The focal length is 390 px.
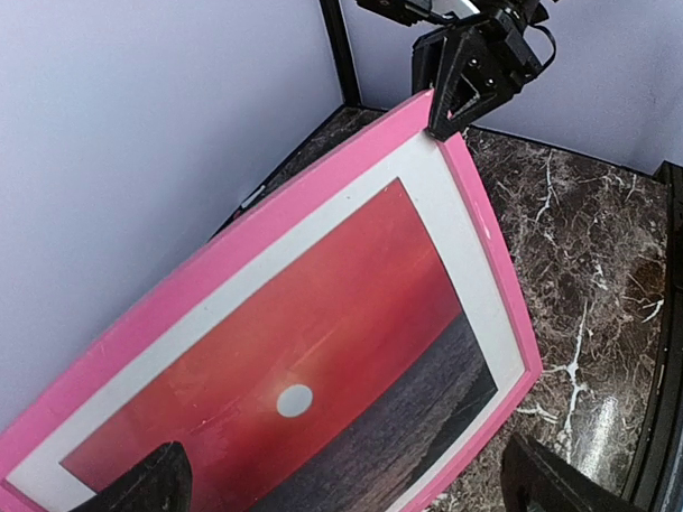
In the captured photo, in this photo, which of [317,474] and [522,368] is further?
[522,368]

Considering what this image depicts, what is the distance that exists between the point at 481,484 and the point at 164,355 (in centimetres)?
33.9

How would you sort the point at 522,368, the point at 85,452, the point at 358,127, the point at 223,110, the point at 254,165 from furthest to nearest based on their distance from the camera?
1. the point at 358,127
2. the point at 254,165
3. the point at 223,110
4. the point at 522,368
5. the point at 85,452

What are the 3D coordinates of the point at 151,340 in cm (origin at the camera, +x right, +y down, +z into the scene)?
(-10.6, 4.7, 19.3)

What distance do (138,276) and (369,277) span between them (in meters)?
0.466

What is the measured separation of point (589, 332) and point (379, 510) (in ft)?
1.076

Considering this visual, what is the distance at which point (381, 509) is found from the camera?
12.70 inches

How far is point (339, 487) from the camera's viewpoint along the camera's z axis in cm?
28.9

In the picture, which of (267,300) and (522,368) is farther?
(522,368)

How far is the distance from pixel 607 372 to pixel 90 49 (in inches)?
30.61

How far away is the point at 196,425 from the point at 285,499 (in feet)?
0.351

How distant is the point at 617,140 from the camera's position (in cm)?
59.5

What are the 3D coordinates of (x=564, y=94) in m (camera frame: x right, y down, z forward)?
(0.425, -0.309, 0.605)

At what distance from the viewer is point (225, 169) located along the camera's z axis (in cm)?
66.4

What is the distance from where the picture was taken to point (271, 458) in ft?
0.823

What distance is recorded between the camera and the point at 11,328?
39.5 cm

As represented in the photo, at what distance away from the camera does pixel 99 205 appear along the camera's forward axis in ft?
1.572

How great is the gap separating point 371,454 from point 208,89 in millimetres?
584

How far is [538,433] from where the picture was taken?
1.164 ft

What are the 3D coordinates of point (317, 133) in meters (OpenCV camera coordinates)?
(-0.050, -0.261, 0.795)

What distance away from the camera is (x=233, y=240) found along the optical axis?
0.681 ft

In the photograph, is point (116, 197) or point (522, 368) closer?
point (522, 368)

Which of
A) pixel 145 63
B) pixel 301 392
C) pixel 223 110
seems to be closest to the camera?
pixel 301 392
